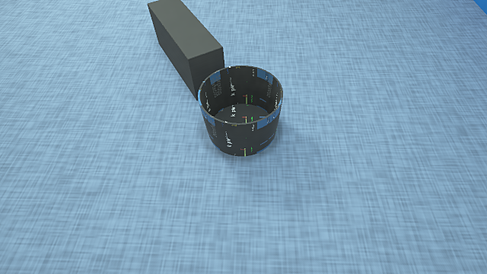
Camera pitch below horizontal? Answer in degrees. 52°
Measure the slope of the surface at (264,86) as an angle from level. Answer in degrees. 87°
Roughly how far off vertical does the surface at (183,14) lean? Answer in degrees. 90°
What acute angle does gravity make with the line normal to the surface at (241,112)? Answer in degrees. 0°
